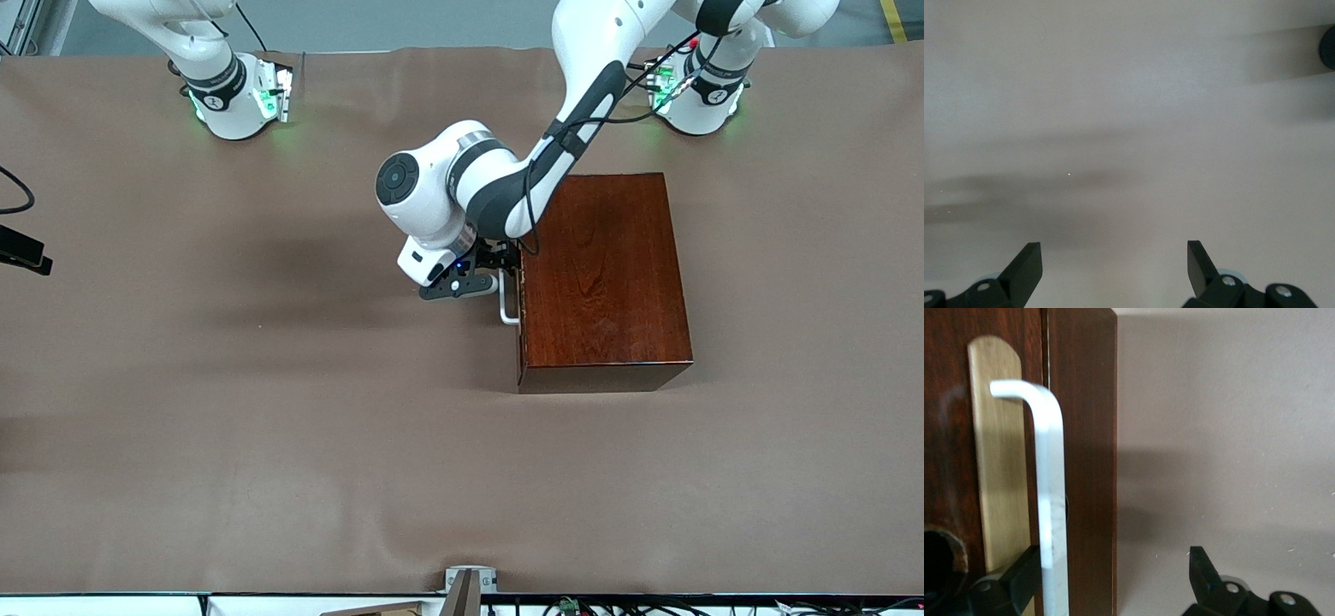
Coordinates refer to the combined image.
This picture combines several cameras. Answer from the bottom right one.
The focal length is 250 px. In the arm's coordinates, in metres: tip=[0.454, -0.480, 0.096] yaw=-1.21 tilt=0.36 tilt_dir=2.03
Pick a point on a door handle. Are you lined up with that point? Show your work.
Door handle: at (1008, 469)
Going straight down, the gripper lands at: (1156, 512)
Offset right in the image ~ -0.040 m
Offset up in the image ~ 0.064 m
Image right, in the arm's axes = (cos(yaw), sin(yaw)) = (cos(-1.21), sin(-1.21)) = (0.353, -0.936)
Image up, in the arm's axes = (-sin(yaw), cos(yaw)) = (0.936, 0.353)
Move = offset right * image right + offset up * image up = -0.040 * (0.353, -0.936) + 0.064 * (0.936, 0.353) = (0.046, 0.060) m
Goal = tip + move = (0.454, -0.480) + (0.046, 0.060) = (0.500, -0.420) m
Distance to move = sqrt(0.046**2 + 0.060**2) = 0.076 m
Lined up (within 0.02 m)? 0.076 >= 0.02, so no
